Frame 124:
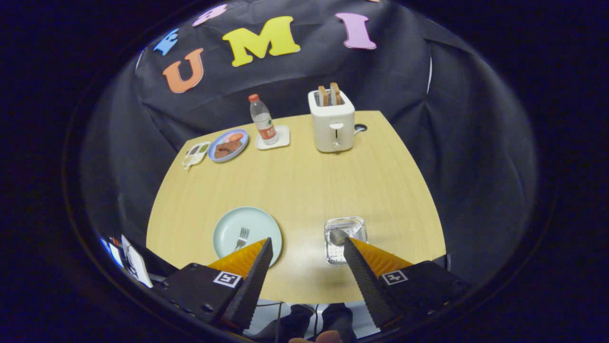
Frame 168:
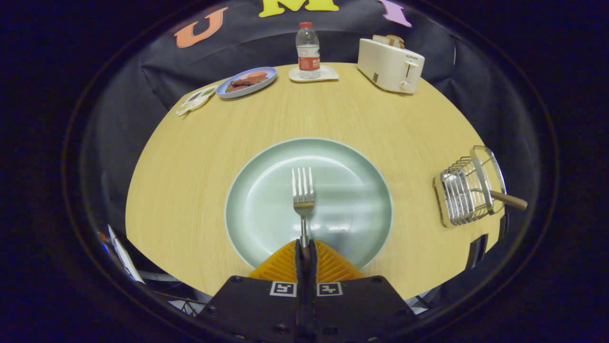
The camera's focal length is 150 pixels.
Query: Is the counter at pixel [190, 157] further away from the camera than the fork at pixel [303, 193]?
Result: Yep.
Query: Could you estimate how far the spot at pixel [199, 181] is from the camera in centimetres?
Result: I'd estimate 21.4 cm.
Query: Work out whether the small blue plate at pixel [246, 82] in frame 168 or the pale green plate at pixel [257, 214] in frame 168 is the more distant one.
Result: The small blue plate is further.
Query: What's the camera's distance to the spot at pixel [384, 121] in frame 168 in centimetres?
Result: Around 25.9 cm.
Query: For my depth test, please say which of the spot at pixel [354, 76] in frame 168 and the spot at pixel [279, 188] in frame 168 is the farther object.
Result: Farther: the spot at pixel [354, 76] in frame 168
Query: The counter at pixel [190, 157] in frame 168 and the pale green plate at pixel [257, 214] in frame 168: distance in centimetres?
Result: Straight line: 21.4 cm.
